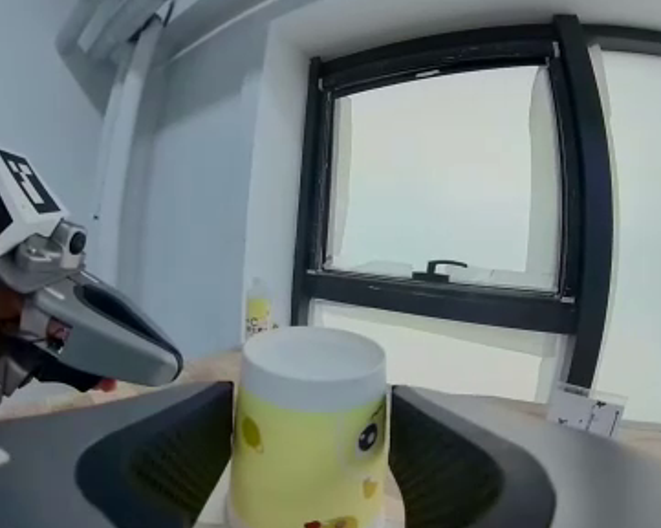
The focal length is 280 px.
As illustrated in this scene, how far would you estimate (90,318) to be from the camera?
131 mm

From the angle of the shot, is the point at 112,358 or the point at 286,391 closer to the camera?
the point at 286,391

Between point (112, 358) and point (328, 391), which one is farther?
point (112, 358)

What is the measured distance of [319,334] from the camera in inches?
4.04

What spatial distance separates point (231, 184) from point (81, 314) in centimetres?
76.7

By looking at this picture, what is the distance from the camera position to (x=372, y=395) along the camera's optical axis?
84 mm

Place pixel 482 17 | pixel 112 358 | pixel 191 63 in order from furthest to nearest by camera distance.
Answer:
pixel 191 63, pixel 482 17, pixel 112 358

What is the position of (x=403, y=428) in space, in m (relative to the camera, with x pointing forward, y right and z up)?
(0.080, 0.024, -0.052)

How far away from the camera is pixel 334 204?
3.424 ft

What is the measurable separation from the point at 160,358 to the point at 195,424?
0.379 feet

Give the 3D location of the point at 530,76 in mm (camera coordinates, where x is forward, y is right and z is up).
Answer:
(668, 649, 588)

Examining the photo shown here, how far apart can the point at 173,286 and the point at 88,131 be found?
1.019 meters

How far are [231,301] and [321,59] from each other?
0.995 m

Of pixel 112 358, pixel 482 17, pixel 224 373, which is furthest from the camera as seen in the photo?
pixel 482 17

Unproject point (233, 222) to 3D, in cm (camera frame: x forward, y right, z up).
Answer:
(81.0, -29.8, 12.6)

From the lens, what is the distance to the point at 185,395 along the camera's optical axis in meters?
0.073

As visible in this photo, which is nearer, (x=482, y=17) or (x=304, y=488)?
(x=304, y=488)

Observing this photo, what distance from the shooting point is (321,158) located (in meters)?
0.989

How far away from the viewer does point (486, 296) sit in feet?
2.427

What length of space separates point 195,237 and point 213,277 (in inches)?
7.13

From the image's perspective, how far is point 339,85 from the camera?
93.6 centimetres

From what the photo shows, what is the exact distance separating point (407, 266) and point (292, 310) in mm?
447

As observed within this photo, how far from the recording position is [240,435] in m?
0.084
